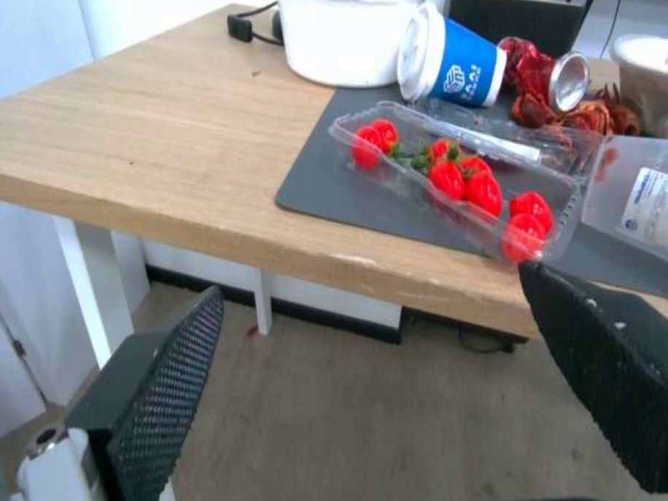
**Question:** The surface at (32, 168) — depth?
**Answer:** Estimated at 289 mm.

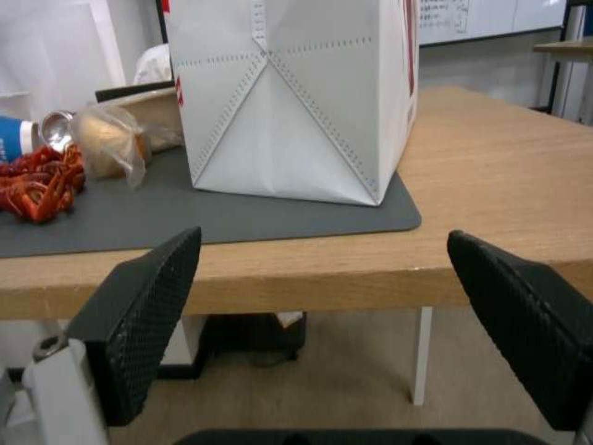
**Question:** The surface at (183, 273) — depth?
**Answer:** Estimated at 99 mm.

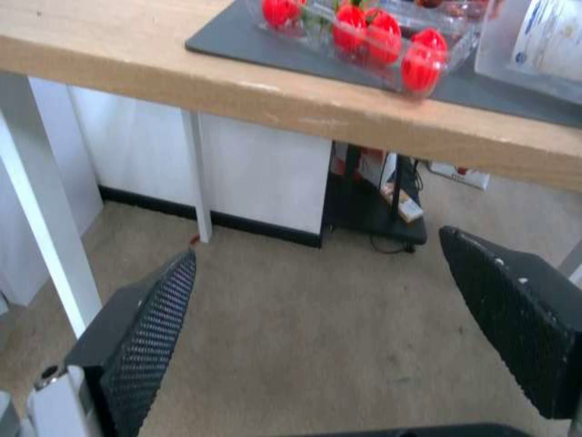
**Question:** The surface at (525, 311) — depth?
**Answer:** Estimated at 74 mm.

